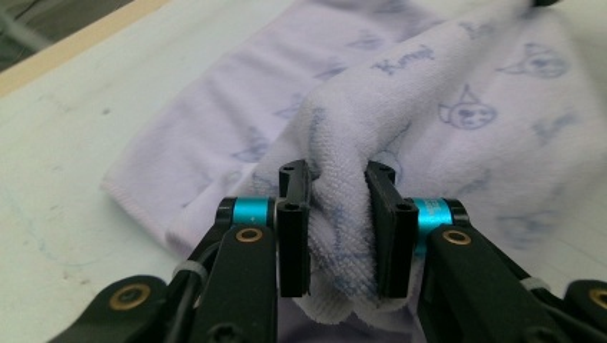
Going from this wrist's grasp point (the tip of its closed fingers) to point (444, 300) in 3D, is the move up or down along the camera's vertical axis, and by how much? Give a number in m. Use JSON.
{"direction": "down", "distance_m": 0.020}

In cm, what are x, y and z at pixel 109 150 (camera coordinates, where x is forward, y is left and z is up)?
(24.2, 15.2, 1.6)

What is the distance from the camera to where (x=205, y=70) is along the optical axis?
0.284 m

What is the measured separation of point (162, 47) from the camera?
1.003 ft

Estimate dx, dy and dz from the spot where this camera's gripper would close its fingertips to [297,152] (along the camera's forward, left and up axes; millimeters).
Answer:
(6, 12, 15)

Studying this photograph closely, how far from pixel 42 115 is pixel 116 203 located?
5.07 inches

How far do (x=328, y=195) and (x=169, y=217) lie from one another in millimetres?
152

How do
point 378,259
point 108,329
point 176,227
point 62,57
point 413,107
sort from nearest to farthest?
1. point 108,329
2. point 378,259
3. point 413,107
4. point 176,227
5. point 62,57

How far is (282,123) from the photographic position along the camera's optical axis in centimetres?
24.4

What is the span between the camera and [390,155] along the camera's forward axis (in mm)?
125

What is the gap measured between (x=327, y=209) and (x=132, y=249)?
0.162 metres

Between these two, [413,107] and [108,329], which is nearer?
[108,329]

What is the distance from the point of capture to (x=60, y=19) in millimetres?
1487

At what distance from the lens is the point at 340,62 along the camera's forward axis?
27.8 cm

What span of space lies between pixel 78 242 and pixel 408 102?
0.220 metres

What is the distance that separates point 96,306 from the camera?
0.172 feet

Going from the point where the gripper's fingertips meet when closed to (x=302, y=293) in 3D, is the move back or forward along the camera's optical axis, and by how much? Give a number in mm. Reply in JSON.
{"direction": "back", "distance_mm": 32}

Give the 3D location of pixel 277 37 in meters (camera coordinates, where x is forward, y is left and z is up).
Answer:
(0.302, 0.026, 0.131)

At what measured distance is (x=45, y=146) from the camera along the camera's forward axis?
24.7 cm

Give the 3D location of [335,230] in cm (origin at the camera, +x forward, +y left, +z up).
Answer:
(9.2, -0.9, -1.8)

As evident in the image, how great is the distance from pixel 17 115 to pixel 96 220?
0.480 feet

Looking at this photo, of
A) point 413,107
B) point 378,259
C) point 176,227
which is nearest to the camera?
point 378,259

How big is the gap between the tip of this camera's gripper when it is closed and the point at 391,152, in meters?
0.032

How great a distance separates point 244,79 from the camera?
0.274 metres

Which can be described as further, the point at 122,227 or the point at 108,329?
the point at 122,227

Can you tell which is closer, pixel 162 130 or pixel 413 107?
pixel 413 107

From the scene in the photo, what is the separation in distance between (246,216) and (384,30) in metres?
0.280
